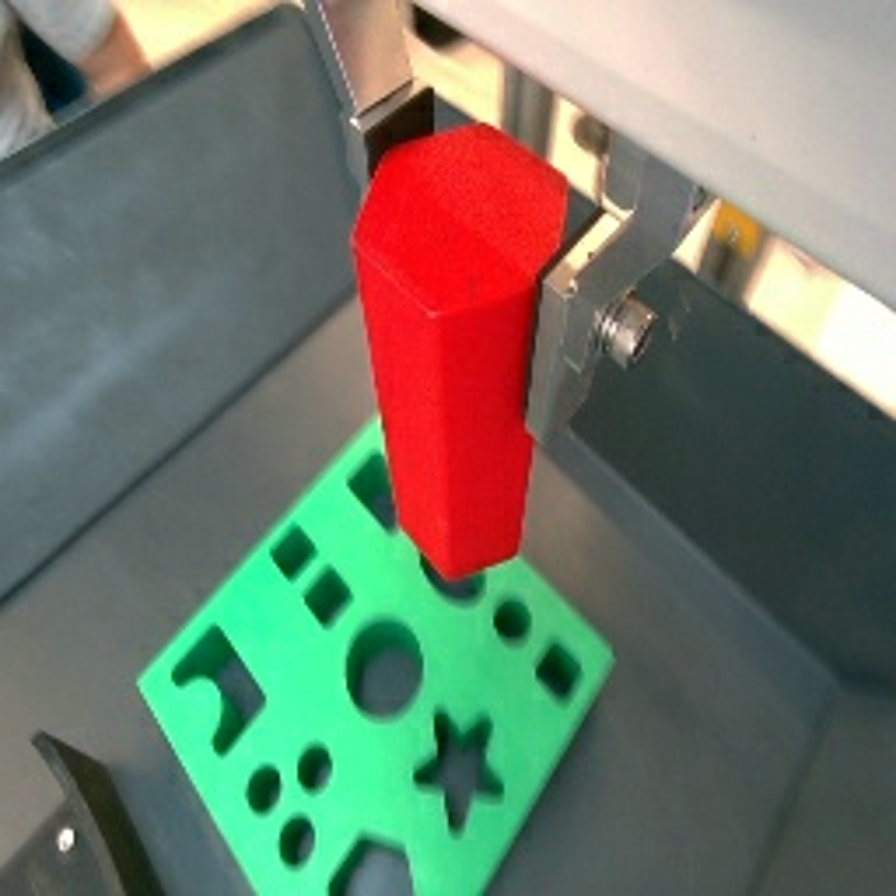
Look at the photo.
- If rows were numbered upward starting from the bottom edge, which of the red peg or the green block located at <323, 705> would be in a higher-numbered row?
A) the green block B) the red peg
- B
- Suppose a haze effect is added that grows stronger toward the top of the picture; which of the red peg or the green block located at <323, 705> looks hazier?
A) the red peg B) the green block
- A
